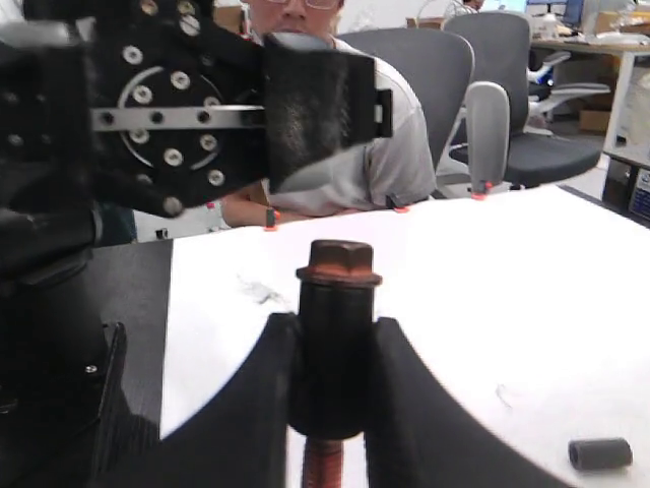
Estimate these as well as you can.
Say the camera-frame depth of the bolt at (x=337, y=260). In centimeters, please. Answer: around 12.0 centimeters
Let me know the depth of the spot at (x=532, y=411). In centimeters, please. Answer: around 36.5 centimeters
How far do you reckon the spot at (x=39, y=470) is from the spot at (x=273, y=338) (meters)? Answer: around 0.321 meters
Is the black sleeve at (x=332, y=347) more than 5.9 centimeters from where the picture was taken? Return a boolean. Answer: true
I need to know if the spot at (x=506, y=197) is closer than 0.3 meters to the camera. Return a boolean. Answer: false
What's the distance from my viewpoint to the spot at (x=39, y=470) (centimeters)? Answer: around 33.1 centimeters
